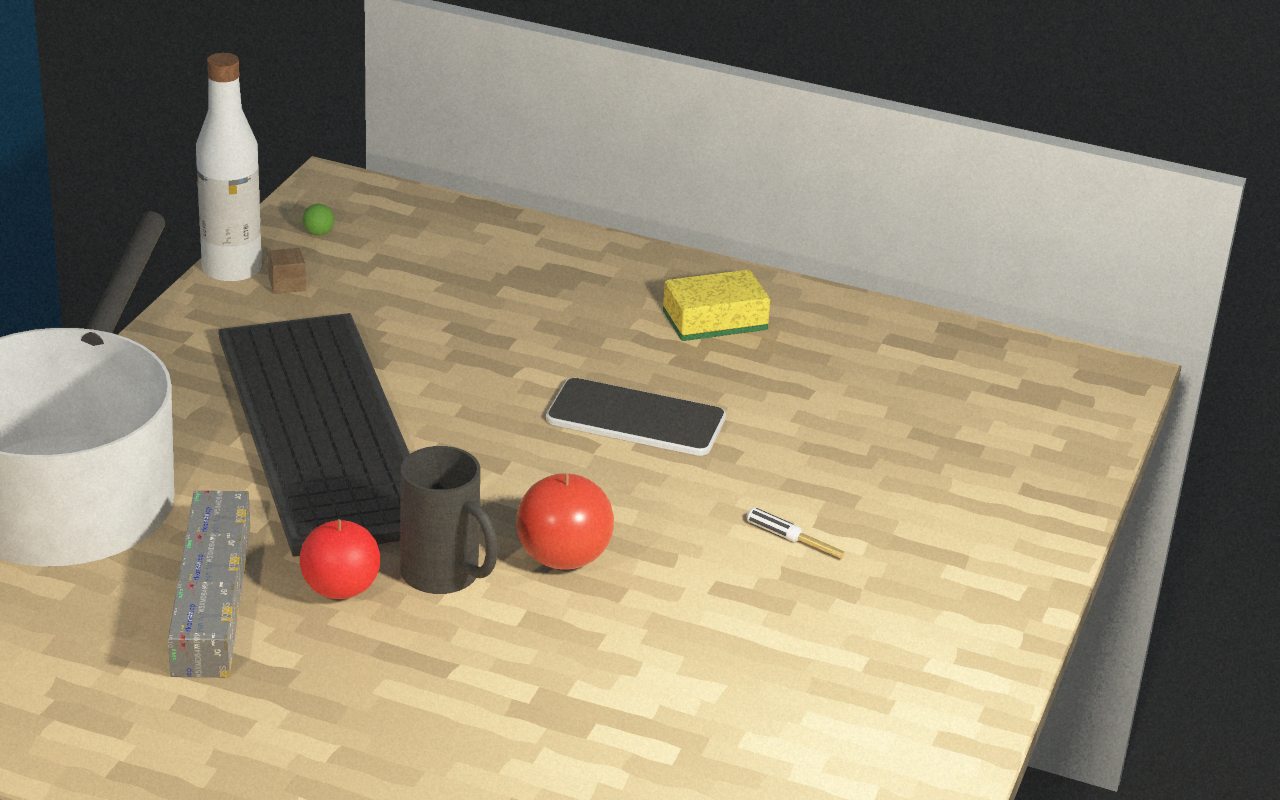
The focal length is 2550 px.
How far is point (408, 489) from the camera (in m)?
2.106
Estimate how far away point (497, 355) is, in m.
2.466
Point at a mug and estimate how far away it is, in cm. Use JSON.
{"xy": [443, 521], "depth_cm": 211.1}
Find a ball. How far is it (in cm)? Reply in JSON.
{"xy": [318, 219], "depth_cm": 261.8}
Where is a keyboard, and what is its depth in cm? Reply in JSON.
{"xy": [319, 424], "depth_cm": 232.3}
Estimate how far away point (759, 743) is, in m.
2.016
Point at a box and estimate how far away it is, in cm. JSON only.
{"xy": [209, 585], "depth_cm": 208.2}
